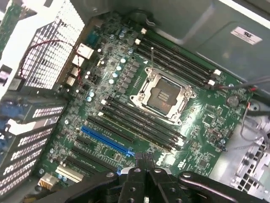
In the real scene, the socket near (162,95) and point (31,113) are separated by 0.200 meters, point to point.
Seen from the camera, the socket near (162,95) lies at a depth of 0.294 meters.
How much farther point (229,139) is than point (26,141) from the camera: 0.083 meters.
Of point (72,143) and point (48,65), nearest the camera position is point (48,65).
The actual distance between point (48,65) and point (72,143) is close to 0.145 meters.
Point (31,113) and point (138,143) differ in depth, and the closer of them is point (31,113).
